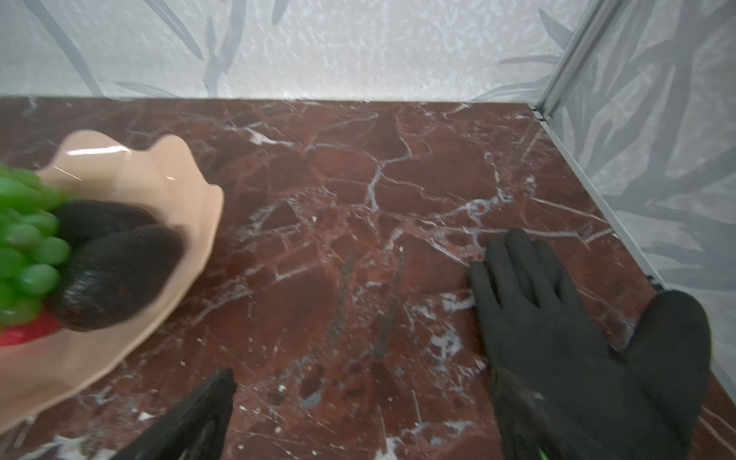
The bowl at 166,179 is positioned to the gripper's left.
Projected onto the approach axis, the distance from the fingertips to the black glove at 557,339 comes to 8.5 centimeters.
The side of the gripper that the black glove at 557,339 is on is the right.
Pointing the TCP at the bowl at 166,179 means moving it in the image up.
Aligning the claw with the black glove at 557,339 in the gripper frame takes 16.1 centimeters right and 7.8 centimeters down.
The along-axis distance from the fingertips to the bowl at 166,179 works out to 20.6 centimeters.
